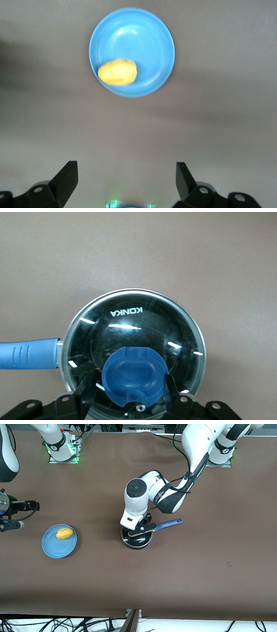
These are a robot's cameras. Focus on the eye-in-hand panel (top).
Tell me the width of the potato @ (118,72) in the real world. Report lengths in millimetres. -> about 60 millimeters
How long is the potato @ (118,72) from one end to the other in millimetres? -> about 90 millimeters
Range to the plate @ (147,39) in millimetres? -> about 392 millimeters
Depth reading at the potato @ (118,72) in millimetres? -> about 371 millimeters
